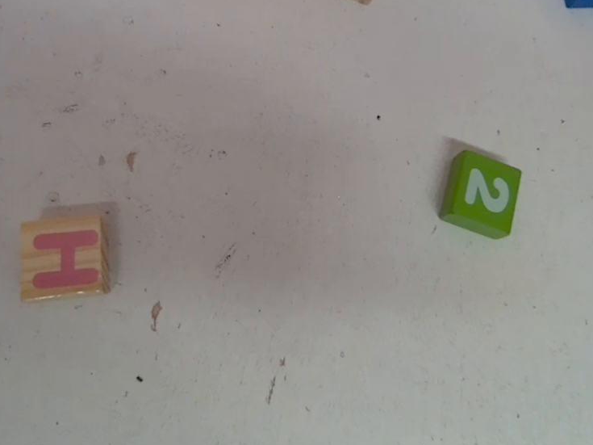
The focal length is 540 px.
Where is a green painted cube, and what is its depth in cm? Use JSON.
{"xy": [484, 181], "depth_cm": 24.5}
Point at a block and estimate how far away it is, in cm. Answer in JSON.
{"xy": [64, 269], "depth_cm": 21.1}
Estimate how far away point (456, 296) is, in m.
0.246
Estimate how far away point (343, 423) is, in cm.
22.7
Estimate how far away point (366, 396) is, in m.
0.231
